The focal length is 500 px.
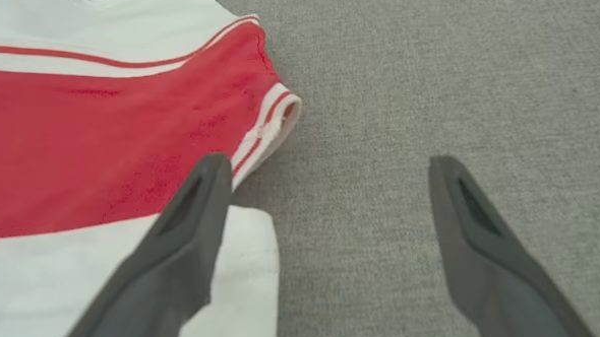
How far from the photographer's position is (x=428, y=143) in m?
0.179

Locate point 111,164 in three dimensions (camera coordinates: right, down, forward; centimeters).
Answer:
(-7.0, -0.1, 18.7)

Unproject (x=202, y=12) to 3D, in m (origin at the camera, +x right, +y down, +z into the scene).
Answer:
(-0.049, -0.078, 0.248)

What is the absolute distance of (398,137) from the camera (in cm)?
18.3

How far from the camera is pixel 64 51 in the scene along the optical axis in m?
0.231

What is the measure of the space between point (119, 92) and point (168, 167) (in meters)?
0.054

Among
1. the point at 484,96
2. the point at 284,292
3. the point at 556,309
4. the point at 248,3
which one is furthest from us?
the point at 248,3

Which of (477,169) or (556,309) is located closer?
(556,309)

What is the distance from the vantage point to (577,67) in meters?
0.193

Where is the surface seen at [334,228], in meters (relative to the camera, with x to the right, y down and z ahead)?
(0.011, 0.019, 0.163)

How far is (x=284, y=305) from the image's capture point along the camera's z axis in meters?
0.149

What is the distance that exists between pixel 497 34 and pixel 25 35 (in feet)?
0.723

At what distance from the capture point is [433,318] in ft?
0.460

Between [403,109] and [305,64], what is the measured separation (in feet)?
0.171

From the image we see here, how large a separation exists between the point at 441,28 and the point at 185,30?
4.72 inches

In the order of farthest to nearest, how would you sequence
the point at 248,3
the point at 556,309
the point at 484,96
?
the point at 248,3, the point at 484,96, the point at 556,309

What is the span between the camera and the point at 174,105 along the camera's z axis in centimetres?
20.3

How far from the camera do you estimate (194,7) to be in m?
0.251

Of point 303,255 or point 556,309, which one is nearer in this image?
point 556,309

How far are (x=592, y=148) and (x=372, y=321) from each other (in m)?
0.096

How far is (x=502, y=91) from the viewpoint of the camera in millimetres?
190

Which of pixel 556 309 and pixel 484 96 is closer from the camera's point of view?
pixel 556 309

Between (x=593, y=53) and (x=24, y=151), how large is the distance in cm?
23.1
